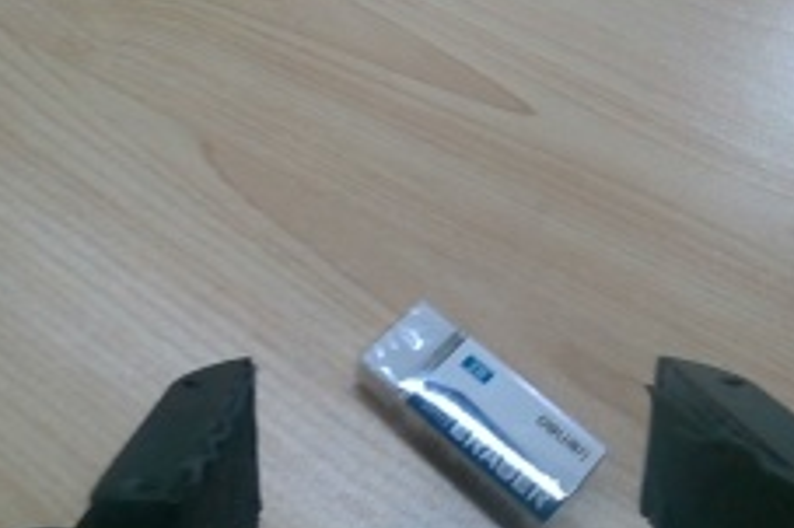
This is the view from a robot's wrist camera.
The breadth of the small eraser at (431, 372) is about 0.019 meters.
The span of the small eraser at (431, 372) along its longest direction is 0.043 meters.
